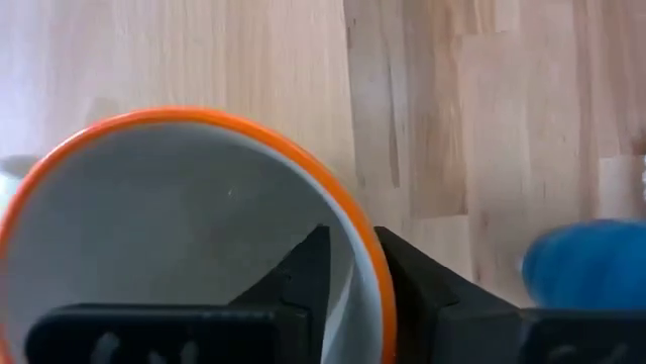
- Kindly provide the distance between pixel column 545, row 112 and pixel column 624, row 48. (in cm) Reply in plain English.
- The vector from pixel column 545, row 112 to pixel column 624, row 48 has a length of 6.5 centimeters.
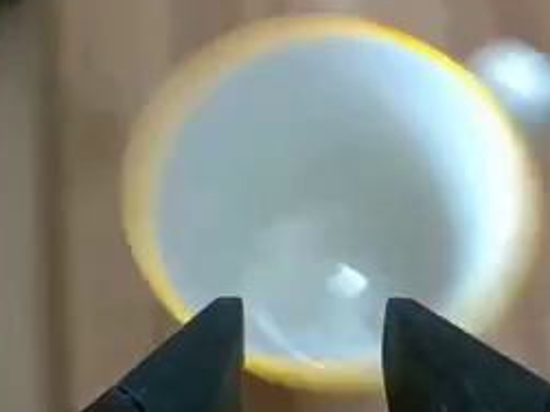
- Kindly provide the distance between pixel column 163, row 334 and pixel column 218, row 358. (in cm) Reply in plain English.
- The vector from pixel column 163, row 334 to pixel column 218, row 358 has a length of 17.8 centimeters.
